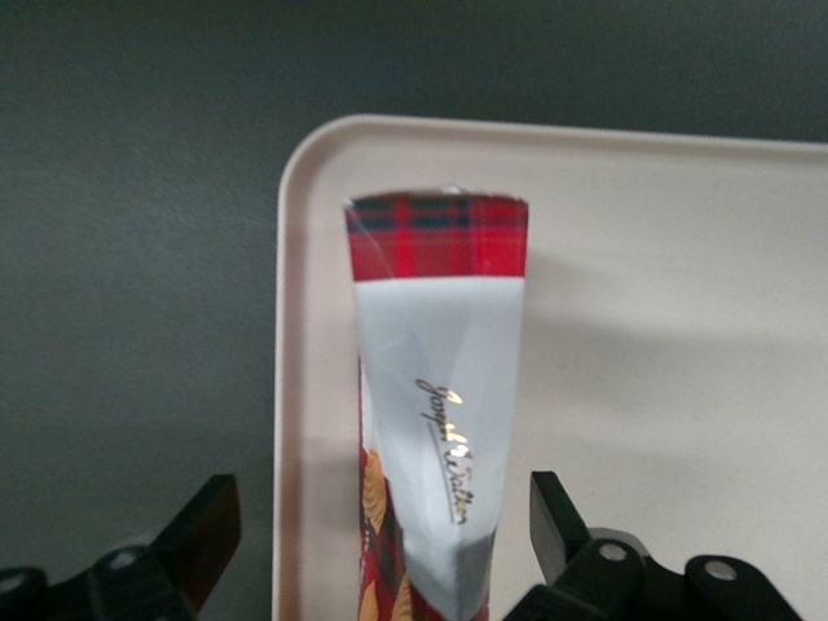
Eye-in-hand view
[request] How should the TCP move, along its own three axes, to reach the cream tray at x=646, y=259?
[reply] Right: 11.1 cm / up: 6.8 cm / forward: 6.4 cm.
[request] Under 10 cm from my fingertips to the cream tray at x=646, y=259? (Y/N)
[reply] N.
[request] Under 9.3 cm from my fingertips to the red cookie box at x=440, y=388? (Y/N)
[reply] Y.
